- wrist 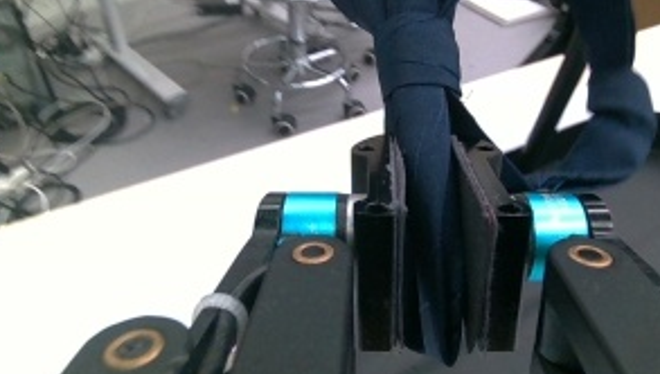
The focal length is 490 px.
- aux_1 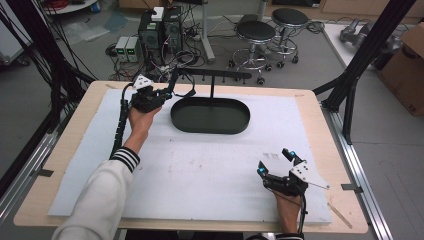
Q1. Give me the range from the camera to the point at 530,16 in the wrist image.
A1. 2.02m

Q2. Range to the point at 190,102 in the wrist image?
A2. 1.53m

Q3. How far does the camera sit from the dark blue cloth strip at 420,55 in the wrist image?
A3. 0.09m

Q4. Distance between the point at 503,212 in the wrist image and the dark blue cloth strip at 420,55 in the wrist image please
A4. 0.04m

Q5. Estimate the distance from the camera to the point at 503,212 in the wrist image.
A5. 0.07m

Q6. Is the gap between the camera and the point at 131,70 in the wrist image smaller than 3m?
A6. Yes

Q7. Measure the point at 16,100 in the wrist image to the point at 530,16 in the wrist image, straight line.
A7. 1.89m

